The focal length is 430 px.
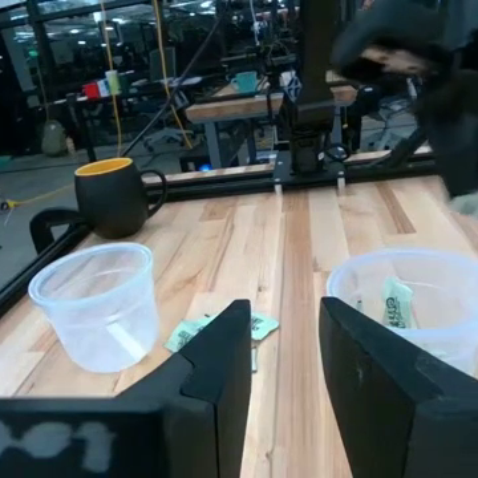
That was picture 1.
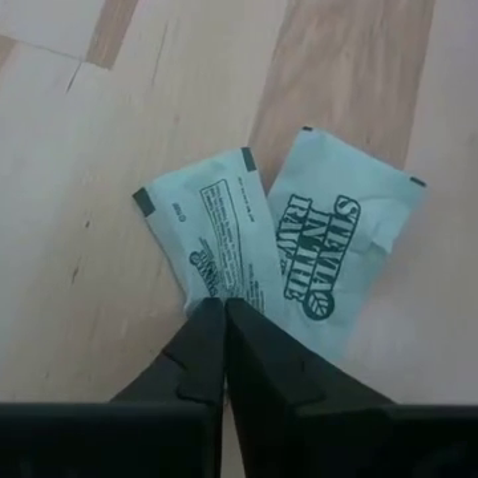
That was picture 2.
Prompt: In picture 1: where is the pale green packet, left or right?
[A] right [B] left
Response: A

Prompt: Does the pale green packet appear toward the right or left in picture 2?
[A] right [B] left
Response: A

